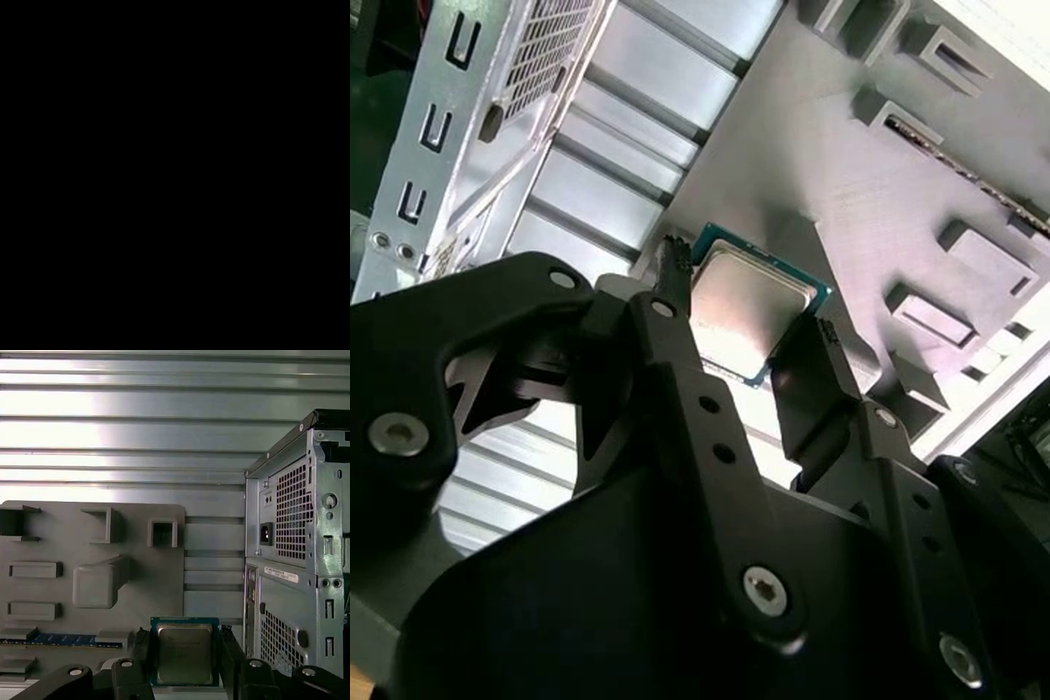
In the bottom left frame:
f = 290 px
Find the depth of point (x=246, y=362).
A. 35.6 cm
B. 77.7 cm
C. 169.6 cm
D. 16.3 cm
A.

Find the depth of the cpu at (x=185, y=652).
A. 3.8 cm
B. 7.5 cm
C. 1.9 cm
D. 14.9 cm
D.

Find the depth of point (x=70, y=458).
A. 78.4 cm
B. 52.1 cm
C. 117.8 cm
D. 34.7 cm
D.

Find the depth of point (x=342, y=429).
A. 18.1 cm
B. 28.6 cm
A.

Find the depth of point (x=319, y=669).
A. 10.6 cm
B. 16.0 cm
A.

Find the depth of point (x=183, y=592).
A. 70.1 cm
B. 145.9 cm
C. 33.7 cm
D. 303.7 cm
C.

